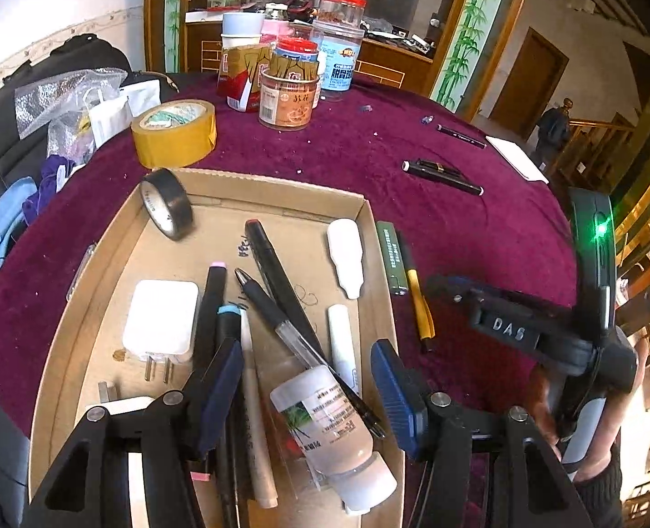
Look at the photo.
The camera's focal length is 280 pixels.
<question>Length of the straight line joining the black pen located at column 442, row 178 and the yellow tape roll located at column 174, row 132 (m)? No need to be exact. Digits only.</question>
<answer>0.36</answer>
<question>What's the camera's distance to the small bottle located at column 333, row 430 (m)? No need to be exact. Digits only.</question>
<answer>0.11</answer>
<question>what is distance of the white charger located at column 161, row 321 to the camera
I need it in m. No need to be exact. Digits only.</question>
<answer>0.15</answer>
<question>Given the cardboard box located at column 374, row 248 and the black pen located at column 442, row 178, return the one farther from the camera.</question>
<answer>black pen</answer>
